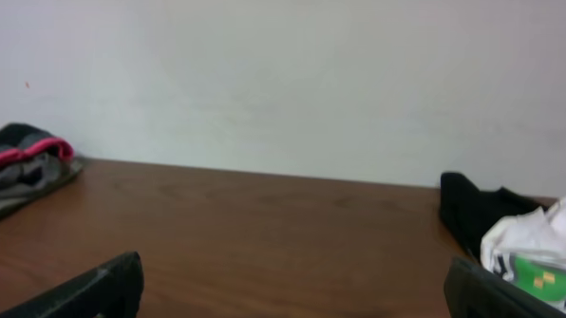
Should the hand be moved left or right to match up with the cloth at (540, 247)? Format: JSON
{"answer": "right"}
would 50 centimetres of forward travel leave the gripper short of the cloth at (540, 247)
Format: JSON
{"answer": false}
